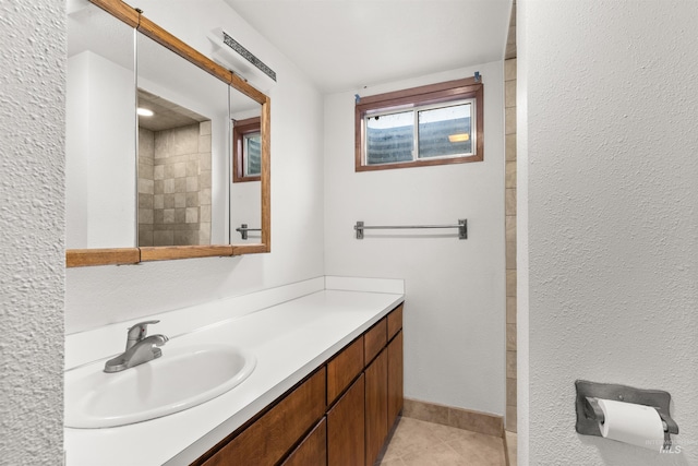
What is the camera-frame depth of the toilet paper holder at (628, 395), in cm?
75.6
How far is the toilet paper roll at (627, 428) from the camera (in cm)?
69.7
